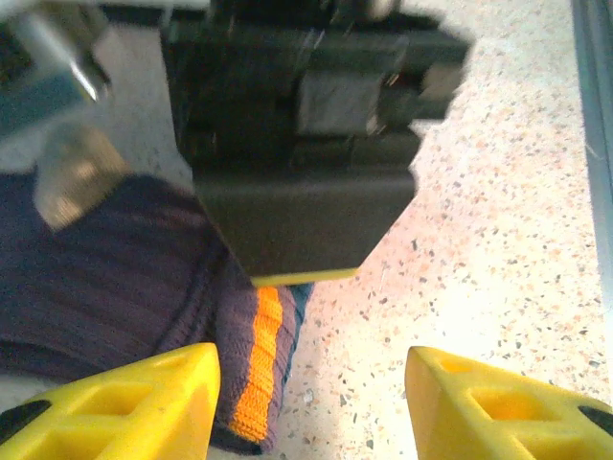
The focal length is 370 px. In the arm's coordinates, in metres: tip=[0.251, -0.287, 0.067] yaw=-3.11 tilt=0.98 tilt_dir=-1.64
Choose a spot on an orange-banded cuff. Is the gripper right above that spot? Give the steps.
Orange-banded cuff: pixel (257, 368)
Where the gripper would land: (289, 390)
Offset right in the image ≈ -0.014 m
Offset up in the image ≈ 0.002 m
Image right, in the arm's axes = (cos(yaw), sin(yaw)) = (cos(-3.11), sin(-3.11)) = (-1.000, -0.032)
Image up, in the arm's axes = (-sin(yaw), cos(yaw)) = (0.032, -1.000)
Move = offset right × image right + offset up × image up = -0.014 × (-1.000, -0.032) + 0.002 × (0.032, -1.000) = (0.014, -0.002) m
Goal = tip + move = (0.251, -0.287) + (0.014, -0.002) = (0.265, -0.289) m
Distance to move = √(0.014² + (-0.002)²) = 0.014 m
Lined up (within 0.02 m)? 0.014 < 0.02, so yes
